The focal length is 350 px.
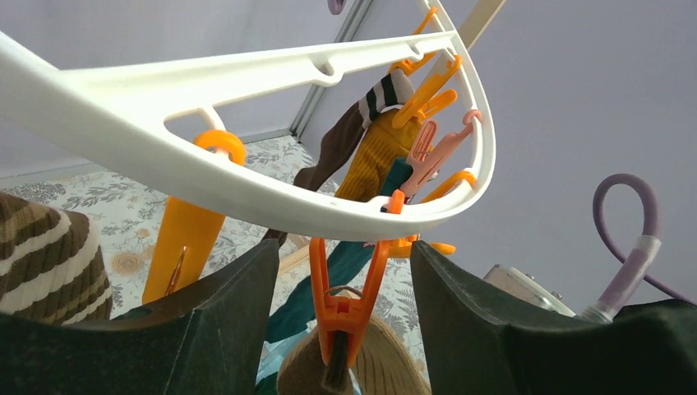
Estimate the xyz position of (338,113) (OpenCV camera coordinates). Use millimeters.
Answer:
(-31, -228, 915)

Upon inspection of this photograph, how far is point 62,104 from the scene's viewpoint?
0.069m

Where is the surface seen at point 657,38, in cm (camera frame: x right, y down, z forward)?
(47.4, -25.2, 54.1)

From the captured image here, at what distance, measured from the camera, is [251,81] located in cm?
11.3

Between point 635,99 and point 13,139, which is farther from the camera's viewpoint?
point 635,99

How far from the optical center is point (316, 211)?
3.91 inches

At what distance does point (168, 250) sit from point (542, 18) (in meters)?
0.732

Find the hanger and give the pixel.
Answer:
(246,193)

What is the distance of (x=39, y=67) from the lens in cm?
6.6

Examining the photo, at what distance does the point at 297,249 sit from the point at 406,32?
51.5cm

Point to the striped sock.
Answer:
(49, 263)

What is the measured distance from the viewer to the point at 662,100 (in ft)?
1.824

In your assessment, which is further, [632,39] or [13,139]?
[632,39]

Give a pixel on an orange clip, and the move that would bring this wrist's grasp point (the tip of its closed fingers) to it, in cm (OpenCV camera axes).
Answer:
(345, 309), offset (0.0, 2.1, -2.0)

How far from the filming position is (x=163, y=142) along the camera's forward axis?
76mm

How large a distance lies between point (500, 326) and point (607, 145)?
702mm

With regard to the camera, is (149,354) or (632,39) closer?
(149,354)

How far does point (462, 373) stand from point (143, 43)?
1.979 ft

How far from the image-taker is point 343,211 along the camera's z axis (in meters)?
0.104

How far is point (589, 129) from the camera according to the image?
2.042 ft
